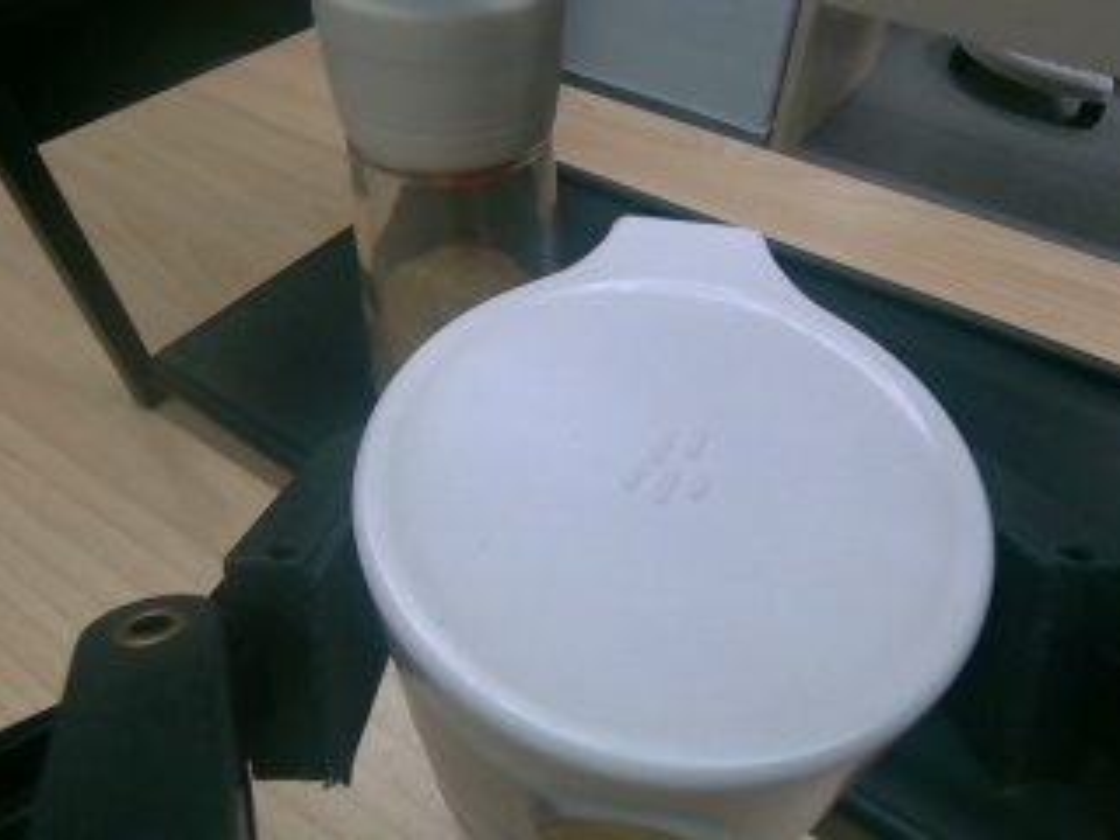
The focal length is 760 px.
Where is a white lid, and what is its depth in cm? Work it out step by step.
Pixel: (670, 509)
Endpoints: (449, 328), (894, 733)
Apparent size = √((894 - 449)² + (733 - 328)²) = 602 px
Actual size ≈ 6.3 cm
Distance from the camera = focal length × actual size / apparent size = 760 × 6.3 / 602 = 8.0 cm
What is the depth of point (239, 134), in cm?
48.4
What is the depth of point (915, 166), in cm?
171.0
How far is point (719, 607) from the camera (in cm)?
6.7
